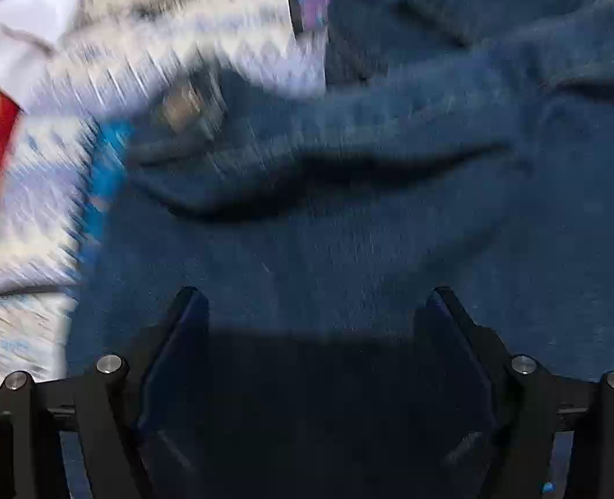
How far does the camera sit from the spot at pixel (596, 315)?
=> Its depth is about 12.4 centimeters.
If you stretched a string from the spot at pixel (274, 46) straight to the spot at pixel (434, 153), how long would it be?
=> Close to 14.7 centimeters.
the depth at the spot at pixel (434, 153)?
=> The depth is 12.9 centimeters.
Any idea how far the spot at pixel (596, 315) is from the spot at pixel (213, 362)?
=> Approximately 17.0 centimeters.
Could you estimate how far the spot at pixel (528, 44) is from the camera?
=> 14.7 centimeters.
